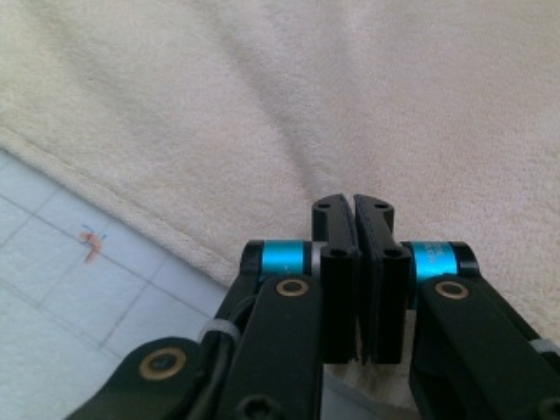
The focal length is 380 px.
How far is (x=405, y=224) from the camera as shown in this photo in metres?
0.106

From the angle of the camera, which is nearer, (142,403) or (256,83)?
(142,403)

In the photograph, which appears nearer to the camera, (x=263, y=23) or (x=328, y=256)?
(x=328, y=256)

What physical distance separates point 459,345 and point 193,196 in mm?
96

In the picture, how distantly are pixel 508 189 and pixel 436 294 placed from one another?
0.081m

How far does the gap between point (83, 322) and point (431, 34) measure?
17.4 centimetres

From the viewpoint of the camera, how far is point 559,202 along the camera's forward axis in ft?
0.401

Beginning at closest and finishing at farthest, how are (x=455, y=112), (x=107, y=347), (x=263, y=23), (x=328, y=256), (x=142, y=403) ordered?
(x=142, y=403)
(x=328, y=256)
(x=107, y=347)
(x=455, y=112)
(x=263, y=23)

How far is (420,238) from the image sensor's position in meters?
0.103

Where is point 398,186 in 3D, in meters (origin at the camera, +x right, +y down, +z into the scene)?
(0.042, -0.008, 0.130)

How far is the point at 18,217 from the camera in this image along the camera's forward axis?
0.130m

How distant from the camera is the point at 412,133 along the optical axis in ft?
0.462

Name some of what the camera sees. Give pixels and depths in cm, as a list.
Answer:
- white gridded mat (21,289): 11.8 cm

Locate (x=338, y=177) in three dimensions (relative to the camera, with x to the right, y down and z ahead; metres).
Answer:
(0.021, -0.011, 0.131)

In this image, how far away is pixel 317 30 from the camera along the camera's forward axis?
0.545 feet

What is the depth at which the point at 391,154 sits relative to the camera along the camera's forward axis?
0.137m

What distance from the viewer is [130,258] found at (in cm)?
12.0

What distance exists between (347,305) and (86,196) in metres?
0.098
